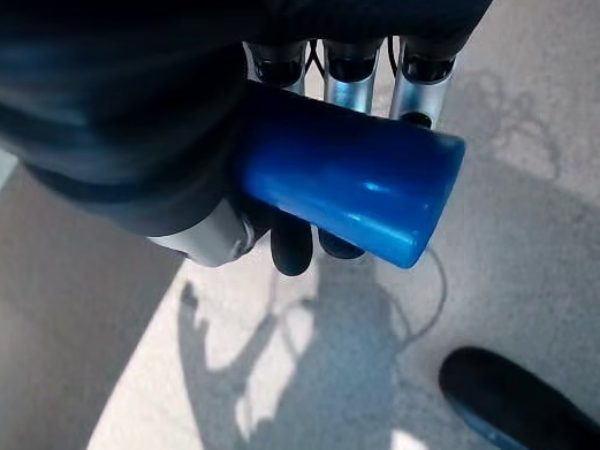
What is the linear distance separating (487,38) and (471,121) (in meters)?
0.097

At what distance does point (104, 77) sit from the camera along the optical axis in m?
0.076

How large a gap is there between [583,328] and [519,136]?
0.656 ft

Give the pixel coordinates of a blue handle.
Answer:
(351, 176)

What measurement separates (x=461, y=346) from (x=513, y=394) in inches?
2.33

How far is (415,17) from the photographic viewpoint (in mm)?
75

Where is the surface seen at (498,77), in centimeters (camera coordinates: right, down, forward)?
(21.3, -15.8, 39.2)

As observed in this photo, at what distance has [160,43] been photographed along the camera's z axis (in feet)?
0.242

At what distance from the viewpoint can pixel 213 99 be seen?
7.7 cm

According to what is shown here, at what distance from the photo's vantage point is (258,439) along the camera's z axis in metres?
0.360

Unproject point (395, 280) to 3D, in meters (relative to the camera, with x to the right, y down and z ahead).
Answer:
(0.099, 0.057, 0.376)

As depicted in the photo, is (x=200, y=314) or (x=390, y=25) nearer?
(x=390, y=25)

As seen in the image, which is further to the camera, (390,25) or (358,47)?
(358,47)

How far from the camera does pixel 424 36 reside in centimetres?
8.5

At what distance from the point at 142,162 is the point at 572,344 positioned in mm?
420

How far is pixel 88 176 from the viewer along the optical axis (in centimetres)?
9.1

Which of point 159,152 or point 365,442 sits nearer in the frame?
point 159,152

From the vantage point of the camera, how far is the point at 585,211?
14.33 inches
